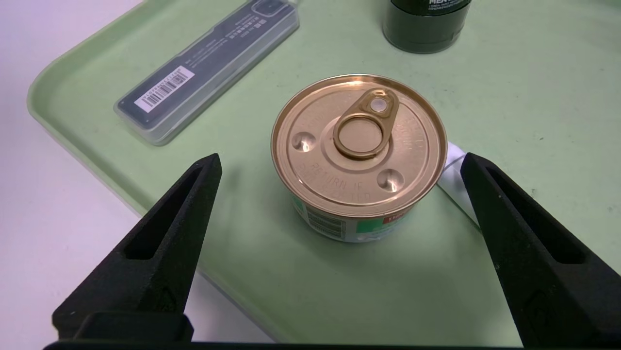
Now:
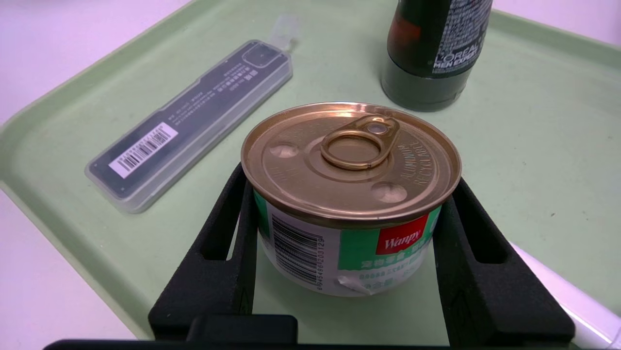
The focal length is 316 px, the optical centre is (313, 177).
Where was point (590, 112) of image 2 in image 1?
[586, 49]
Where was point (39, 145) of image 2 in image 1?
[71, 93]
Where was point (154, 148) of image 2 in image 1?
[173, 87]
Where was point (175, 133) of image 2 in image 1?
[192, 74]
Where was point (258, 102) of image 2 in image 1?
[267, 48]
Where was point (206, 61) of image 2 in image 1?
[218, 16]
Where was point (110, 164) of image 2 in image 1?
[135, 101]
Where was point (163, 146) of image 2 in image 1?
[181, 85]
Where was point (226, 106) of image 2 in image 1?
[237, 50]
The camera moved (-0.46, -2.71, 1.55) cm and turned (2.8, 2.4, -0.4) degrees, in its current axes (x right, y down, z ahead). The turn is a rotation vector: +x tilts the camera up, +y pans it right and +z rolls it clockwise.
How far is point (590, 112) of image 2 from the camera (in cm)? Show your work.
Match in image 1: (586, 49)
Lens distortion: small
Corrected for the turn = (586, 49) rotated by (-2.8, -2.4, 0.4) degrees = (560, 72)
Parallax in y = 72 − 112 = -40 px
Pixels from centre = 72 − 177 = -105 px
Depth = (focal length × move down − pixels from centre × move ahead) / parallax = (316 × (-2.71) − (-105) × 1.55) / (-40) = (-856.36 − (-162.75)) / (-40) = -693.61 / (-40) = 17.3 cm
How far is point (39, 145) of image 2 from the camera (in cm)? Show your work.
Match in image 1: (71, 93)
Lens distortion: small
Corrected for the turn = (71, 93) rotated by (-2.8, -2.4, 0.4) degrees = (53, 105)
Parallax in y = 105 − 145 = -40 px
Pixels from centre = 105 − 177 = -72 px
Depth = (focal length × move down − pixels from centre × move ahead) / parallax = (316 × (-2.71) − (-72) × 1.55) / (-40) = (-856.36 − (-111.6)) / (-40) = -744.76 / (-40) = 18.6 cm
